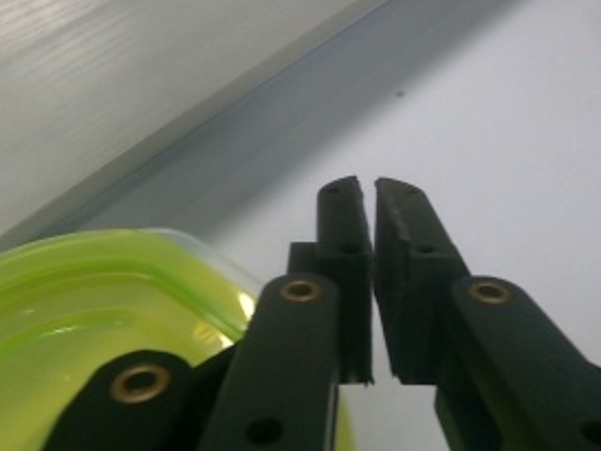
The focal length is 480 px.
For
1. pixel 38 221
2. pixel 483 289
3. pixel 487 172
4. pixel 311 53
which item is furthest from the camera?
pixel 311 53

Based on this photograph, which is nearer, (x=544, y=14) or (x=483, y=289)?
(x=483, y=289)

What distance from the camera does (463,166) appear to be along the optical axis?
19.4 cm

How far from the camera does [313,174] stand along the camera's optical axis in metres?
0.190

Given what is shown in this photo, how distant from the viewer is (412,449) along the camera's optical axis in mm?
144

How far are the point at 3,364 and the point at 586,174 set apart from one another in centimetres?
21.9

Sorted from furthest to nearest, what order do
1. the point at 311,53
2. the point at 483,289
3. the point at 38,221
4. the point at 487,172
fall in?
the point at 311,53, the point at 487,172, the point at 38,221, the point at 483,289

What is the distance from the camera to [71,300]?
0.141 m

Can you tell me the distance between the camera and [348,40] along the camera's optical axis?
22.4 centimetres

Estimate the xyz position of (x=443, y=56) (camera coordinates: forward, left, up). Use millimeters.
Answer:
(223, -68, 80)

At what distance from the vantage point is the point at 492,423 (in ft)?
0.206

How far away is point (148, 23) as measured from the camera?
0.203 metres

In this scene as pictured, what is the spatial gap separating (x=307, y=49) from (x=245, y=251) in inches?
3.82

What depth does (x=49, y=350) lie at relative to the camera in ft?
0.458

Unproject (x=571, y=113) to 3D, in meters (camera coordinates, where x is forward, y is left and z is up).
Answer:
(0.209, -0.124, 0.051)

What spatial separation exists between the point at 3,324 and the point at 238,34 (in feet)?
0.451

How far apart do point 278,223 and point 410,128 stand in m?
0.072

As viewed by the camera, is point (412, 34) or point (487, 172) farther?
point (412, 34)

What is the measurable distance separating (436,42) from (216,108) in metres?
0.112

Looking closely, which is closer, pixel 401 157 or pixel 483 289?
pixel 483 289

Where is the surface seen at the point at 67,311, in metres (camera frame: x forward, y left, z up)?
(0.141, 0.067, -0.025)

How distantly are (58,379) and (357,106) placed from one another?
14.9 centimetres

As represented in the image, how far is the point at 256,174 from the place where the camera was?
0.619ft
